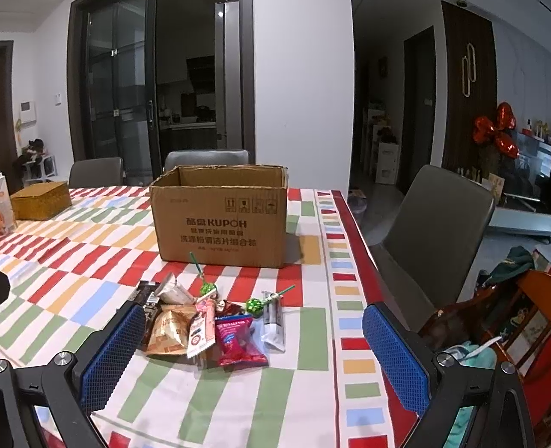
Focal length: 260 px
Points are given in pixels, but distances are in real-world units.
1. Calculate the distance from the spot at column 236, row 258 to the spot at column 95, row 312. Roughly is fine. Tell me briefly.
I'd say 26 cm.
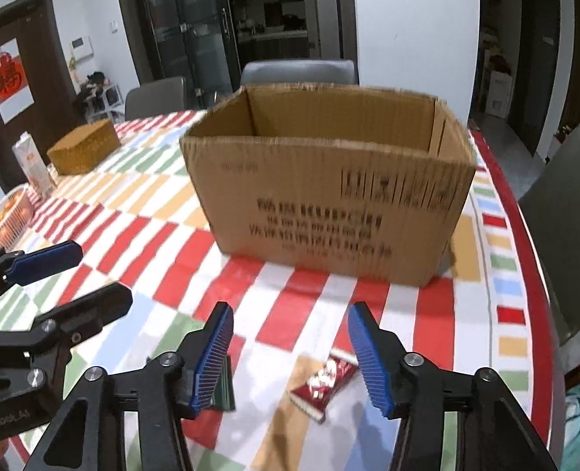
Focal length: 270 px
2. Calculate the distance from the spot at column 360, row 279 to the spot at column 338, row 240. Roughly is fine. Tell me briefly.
I'd say 6 cm.
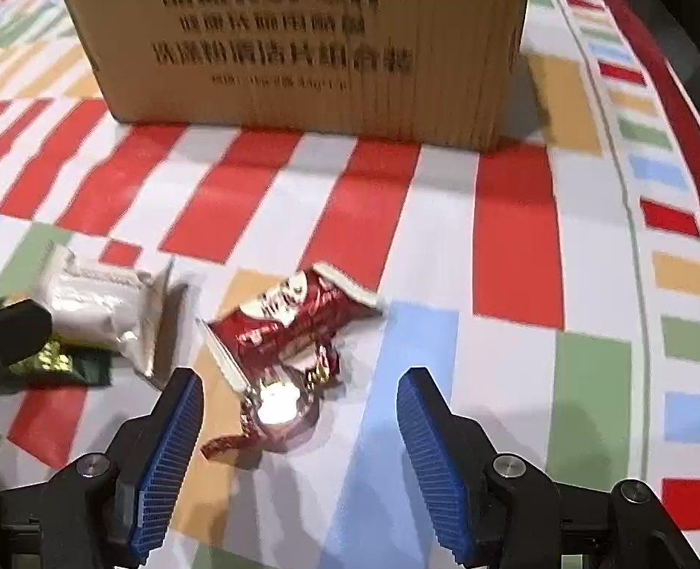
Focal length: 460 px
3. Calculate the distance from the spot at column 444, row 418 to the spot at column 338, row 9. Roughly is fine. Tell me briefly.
I'd say 16 cm.
